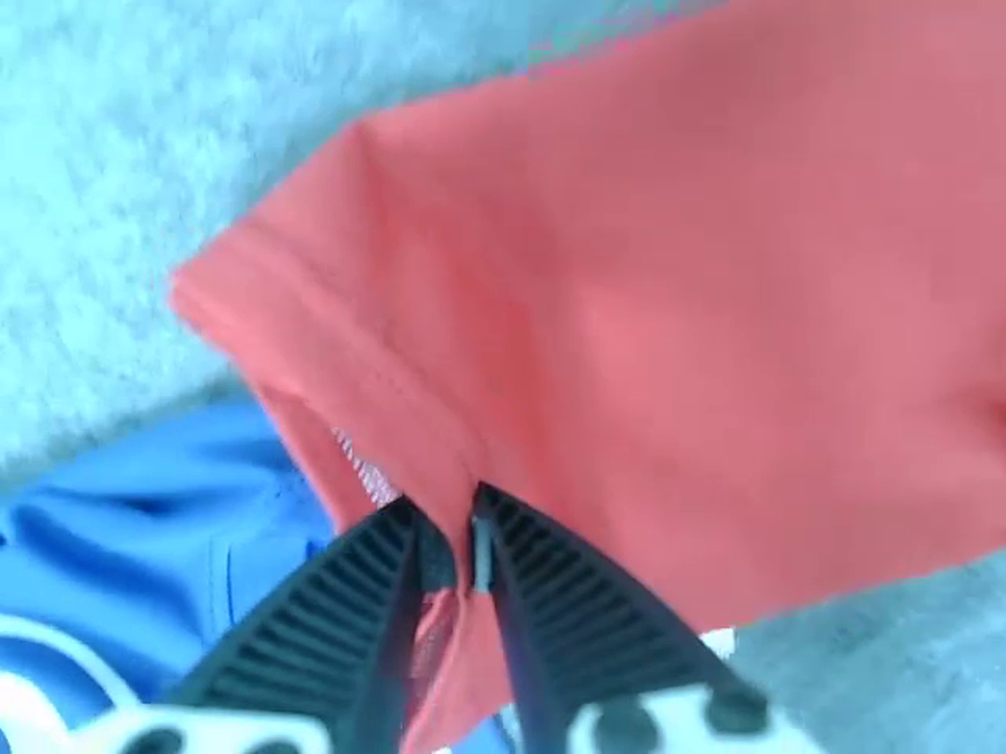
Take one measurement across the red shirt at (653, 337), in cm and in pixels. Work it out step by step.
Actual size: about 13.7 cm
Endpoints: (558, 66), (753, 619)
Size in pixels = sqrt((753 - 558)^2 + (619 - 66)^2) = 586 px
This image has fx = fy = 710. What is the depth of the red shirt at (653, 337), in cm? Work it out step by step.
Distance from the camera = focal length * actual size / size in pixels = 710 * 13.7 / 586 = 16.6 cm
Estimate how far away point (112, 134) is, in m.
0.169
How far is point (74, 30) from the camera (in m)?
0.164
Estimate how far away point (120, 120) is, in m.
0.169
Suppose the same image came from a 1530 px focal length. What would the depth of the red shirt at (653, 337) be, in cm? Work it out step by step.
Distance from the camera = focal length * actual size / size in pixels = 1530 * 13.7 / 586 = 35.8 cm
